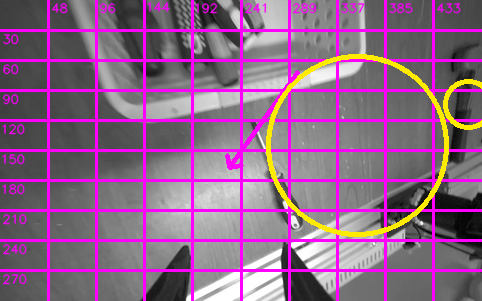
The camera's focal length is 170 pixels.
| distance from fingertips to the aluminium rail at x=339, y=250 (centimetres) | 29.5 |
